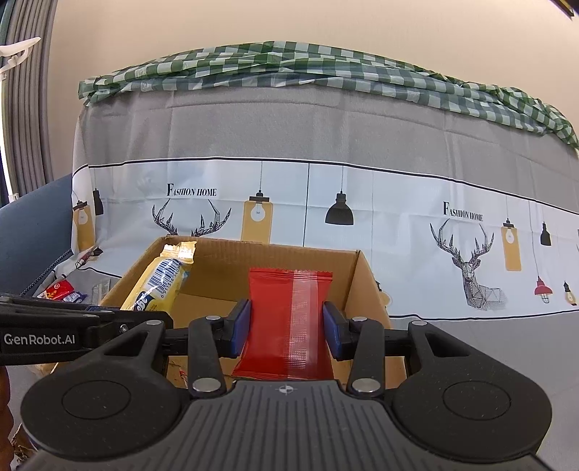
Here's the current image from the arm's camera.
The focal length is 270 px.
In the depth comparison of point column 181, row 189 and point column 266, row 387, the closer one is point column 266, row 387.
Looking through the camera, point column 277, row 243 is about 547 millimetres away.
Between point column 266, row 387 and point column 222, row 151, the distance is 552 millimetres.
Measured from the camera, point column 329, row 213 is 540 millimetres away.
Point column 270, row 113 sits 520 millimetres from the camera.
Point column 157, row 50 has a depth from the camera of 589 millimetres.
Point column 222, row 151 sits 542 millimetres from the camera.
